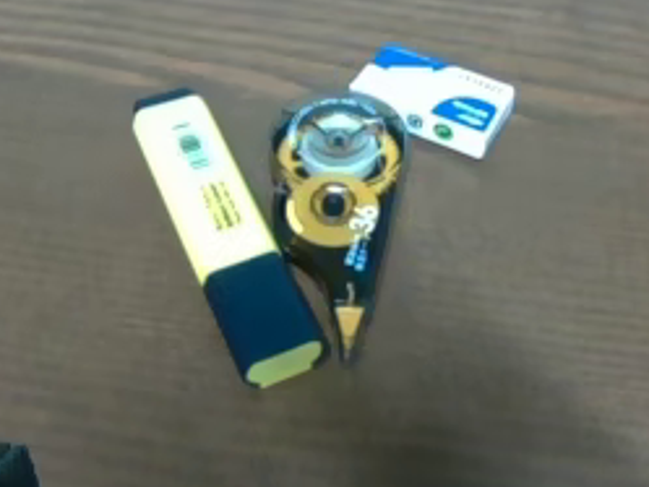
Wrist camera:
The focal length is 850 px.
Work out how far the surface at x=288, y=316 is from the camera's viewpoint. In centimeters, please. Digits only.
24.1
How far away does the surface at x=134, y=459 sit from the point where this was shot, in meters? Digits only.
0.233
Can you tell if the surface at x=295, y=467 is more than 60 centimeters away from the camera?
No.
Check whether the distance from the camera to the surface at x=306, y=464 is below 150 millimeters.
No.
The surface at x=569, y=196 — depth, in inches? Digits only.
11.3
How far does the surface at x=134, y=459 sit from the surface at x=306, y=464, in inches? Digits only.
1.8
